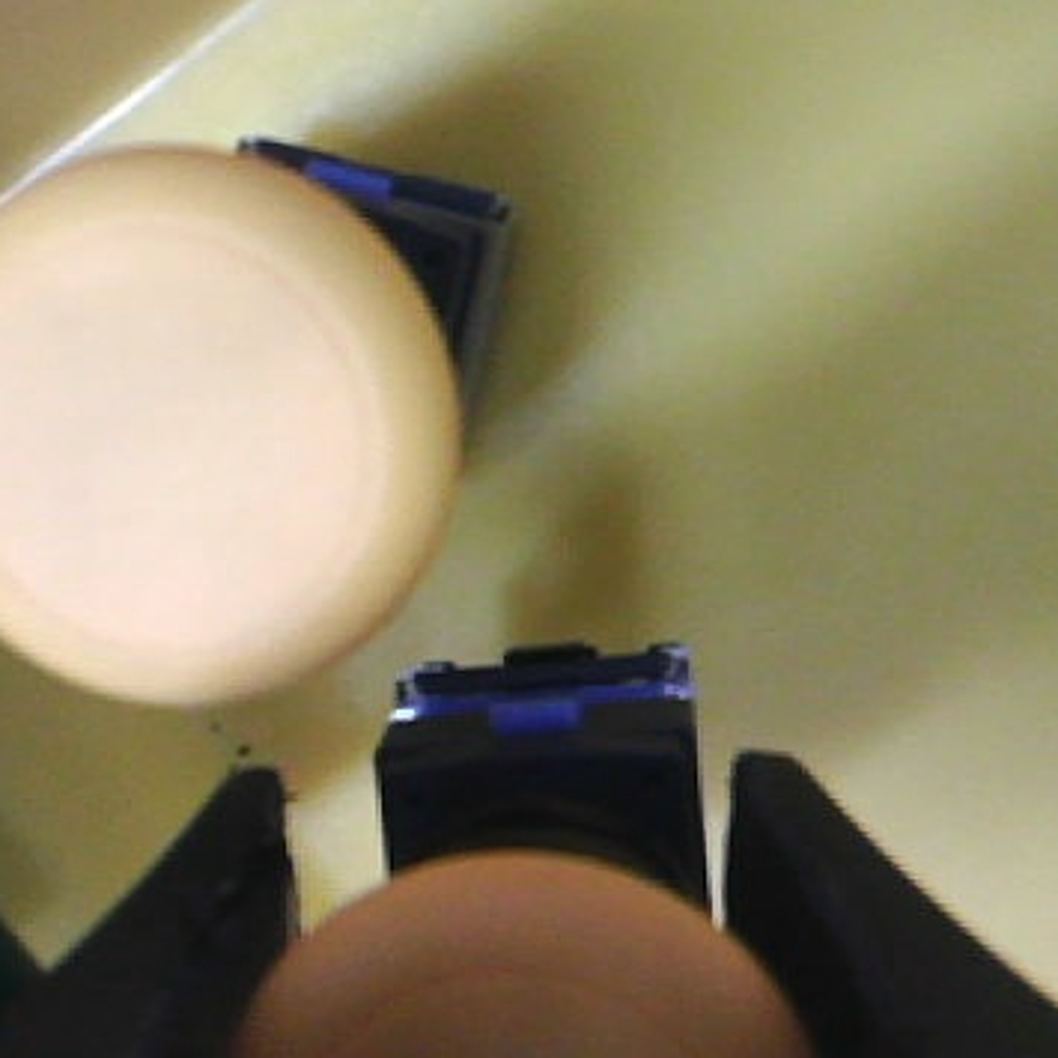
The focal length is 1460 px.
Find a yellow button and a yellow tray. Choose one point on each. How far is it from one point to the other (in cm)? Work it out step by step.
Yellow button: at (177, 409), depth ≈ 9.7 cm
Yellow tray: at (979, 362), depth ≈ 17.0 cm
Difference in the image plane ≈ 7.7 cm
Depth difference = 17.0 − 9.7 = 7.3 cm
Total distance = √(difference in the image plane² + depth difference²) = √(7.7² + 7.3²) = 10.6 cm
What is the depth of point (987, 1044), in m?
0.076
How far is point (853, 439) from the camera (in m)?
0.172
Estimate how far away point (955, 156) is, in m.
0.166
